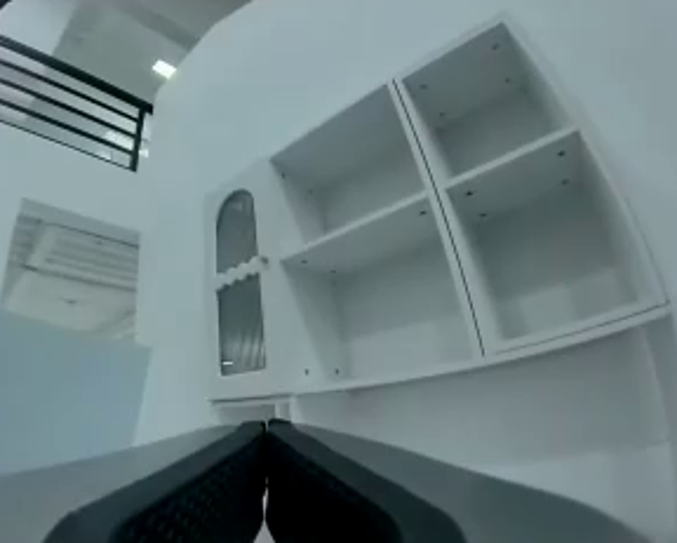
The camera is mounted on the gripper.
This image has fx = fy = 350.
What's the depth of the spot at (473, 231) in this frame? 80.3 centimeters from the camera.
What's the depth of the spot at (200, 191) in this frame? 166.1 centimeters from the camera.
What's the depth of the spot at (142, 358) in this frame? 32.7 centimeters from the camera.
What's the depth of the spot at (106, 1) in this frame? 248.5 centimeters from the camera.
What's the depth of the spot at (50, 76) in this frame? 183.9 centimeters from the camera.
